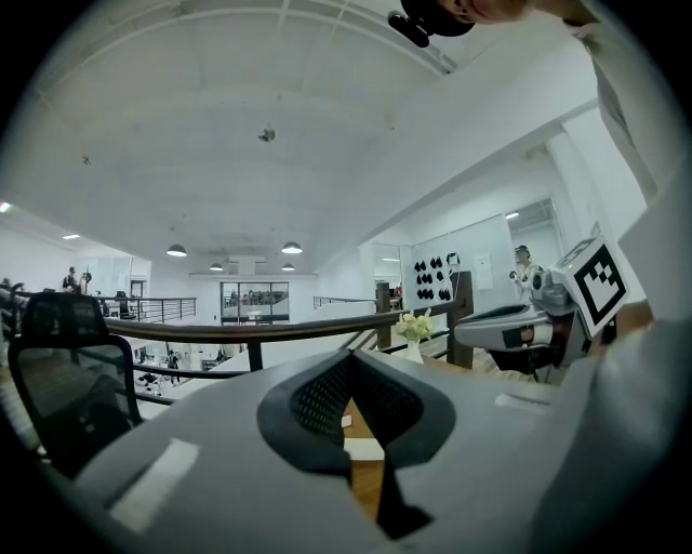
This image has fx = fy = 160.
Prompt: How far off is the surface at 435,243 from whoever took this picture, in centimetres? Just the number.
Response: 373.9

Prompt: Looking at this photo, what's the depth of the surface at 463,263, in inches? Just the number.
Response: 120.6

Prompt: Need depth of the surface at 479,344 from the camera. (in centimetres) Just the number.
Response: 12.9

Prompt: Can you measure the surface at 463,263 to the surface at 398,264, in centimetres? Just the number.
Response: 169.7

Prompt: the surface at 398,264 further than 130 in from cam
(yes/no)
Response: yes

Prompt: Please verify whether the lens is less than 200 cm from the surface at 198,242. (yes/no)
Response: no

